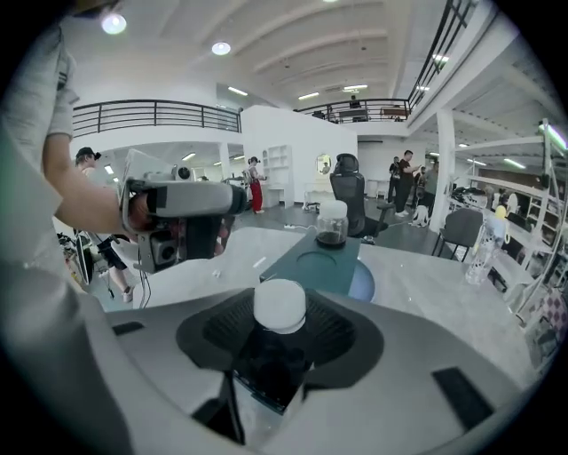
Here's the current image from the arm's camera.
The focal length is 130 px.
Q: Is the teal box near x=311, y=267 out past 50 cm from the camera? It may not be in the frame, in which case answer "not visible".
A: No
Q: Estimate the distance from the camera to the white-capped dark jar near x=280, y=306. (in centimeters) No need to be exact. Number only. It may not be in the frame, in which case answer "not visible".
A: 9
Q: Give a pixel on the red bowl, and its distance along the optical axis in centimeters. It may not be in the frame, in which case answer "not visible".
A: not visible
